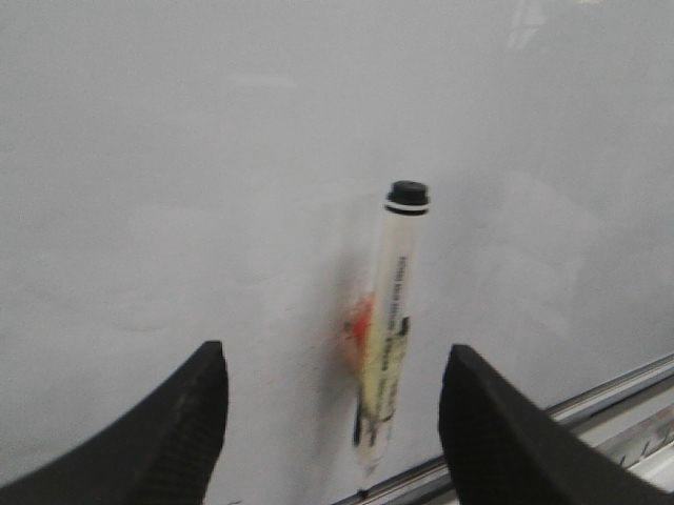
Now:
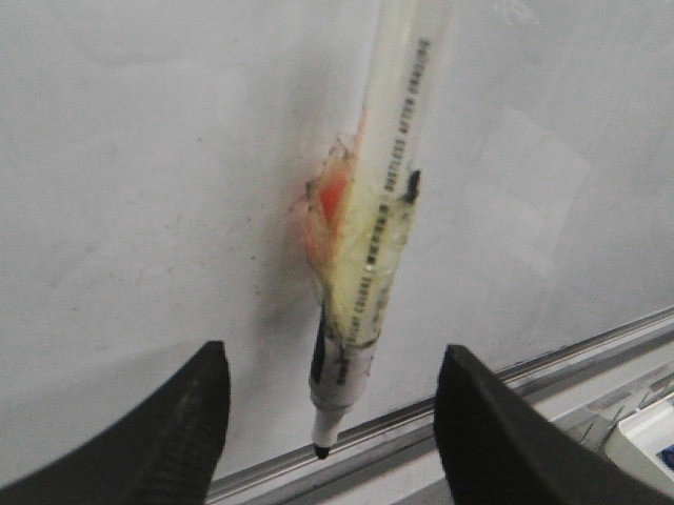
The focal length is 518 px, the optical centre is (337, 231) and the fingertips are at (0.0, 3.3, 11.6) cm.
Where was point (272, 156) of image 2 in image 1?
[325, 310]
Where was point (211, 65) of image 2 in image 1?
[294, 272]
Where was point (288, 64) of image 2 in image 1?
[333, 263]
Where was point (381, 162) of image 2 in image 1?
[385, 315]
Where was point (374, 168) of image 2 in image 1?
[381, 318]
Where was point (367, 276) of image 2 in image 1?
[383, 378]
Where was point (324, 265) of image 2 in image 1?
[358, 372]
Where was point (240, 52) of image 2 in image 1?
[309, 262]
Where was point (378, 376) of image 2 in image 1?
[398, 440]
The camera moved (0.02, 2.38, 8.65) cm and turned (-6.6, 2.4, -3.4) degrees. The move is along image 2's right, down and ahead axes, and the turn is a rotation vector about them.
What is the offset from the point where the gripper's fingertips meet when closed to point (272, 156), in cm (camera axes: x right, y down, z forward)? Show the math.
Same point in image 1: (325, 310)
Lens distortion: small
Corrected for the turn = (325, 310) rotated by (6.6, -2.4, 3.4) degrees = (301, 248)
Shift in y = 248 - 156 = 92 px
Pixels from centre = 248 - 231 = 17 px
Depth = (focal length * move down - pixels from centre * move ahead) / shift = (518 * 2.38 - 17 * 8.65) / 92 = (1232.84 - 147.05) / 92 = 1085.79 / 92 = 11.8 cm
Right of the camera = (x - centre x) * depth / focal length = (272 - 337) * 11.8 / 518 = -1.5 cm
Down from the camera = (y - centre y) * depth / focal length = (156 - 231) * 11.8 / 518 = -1.7 cm
From the fingertips = (right, down, depth) - fingertips = (-1.5, -1.7, 11.8) - (0.0, 3.3, 11.6) = (-1.5, -5.0, 0.2) cm
Is that point where the fingertips would close? no
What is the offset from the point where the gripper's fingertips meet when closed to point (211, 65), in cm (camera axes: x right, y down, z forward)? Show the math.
Same point in image 1: (294, 272)
Lens distortion: small
Corrected for the turn = (294, 272) rotated by (6.6, -2.4, 3.4) degrees = (272, 209)
Shift in y = 209 - 65 = 144 px
Pixels from centre = 209 - 231 = -22 px
Depth = (focal length * move down - pixels from centre * move ahead) / shift = (518 * 2.38 - (-22) * 8.65) / 144 = (1232.84 - (-190.3)) / 144 = 1423.14 / 144 = 9.9 cm
Right of the camera = (x - centre x) * depth / focal length = (211 - 337) * 9.9 / 518 = -2.4 cm
Down from the camera = (y - centre y) * depth / focal length = (65 - 231) * 9.9 / 518 = -3.2 cm
From the fingertips = (right, down, depth) - fingertips = (-2.4, -3.2, 9.9) - (0.0, 3.3, 11.6) = (-2.4, -6.5, -1.7) cm
Is that point where the fingertips would close? no
